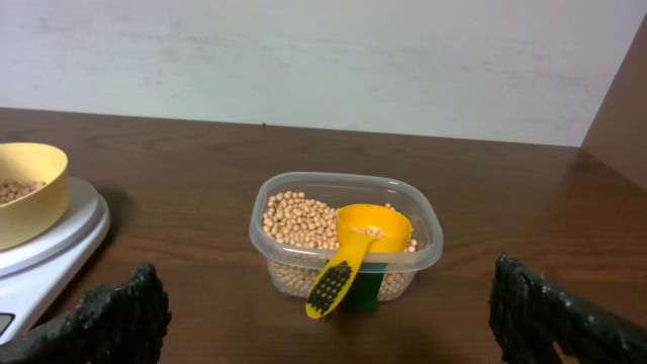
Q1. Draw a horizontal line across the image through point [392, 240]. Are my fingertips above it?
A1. No.

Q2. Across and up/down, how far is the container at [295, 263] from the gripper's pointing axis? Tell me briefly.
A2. Shift 19 mm to the left and 82 mm down.

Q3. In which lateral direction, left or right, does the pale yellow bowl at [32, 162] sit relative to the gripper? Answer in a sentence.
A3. The pale yellow bowl at [32, 162] lies to the gripper's left.

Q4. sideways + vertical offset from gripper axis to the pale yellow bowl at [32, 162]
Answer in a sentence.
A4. The gripper should go 274 mm to the left and 41 mm down.

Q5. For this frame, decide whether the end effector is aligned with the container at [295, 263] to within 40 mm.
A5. No.

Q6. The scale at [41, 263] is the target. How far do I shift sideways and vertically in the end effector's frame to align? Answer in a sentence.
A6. Move the gripper 229 mm to the left and 101 mm down.

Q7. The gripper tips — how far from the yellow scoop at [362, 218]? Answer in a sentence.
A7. From the fingertips, the distance to the yellow scoop at [362, 218] comes to 220 mm.

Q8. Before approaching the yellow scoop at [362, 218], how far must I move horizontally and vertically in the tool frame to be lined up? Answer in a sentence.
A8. The gripper should go 38 mm to the right and 91 mm down.

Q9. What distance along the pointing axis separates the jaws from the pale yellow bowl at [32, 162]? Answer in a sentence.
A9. Counting only the direction the gripper points, the pale yellow bowl at [32, 162] is ahead of the jaw tips by 214 mm.

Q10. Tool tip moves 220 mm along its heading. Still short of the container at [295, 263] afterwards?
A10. No.

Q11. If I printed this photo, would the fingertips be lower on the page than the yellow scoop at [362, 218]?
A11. Yes.

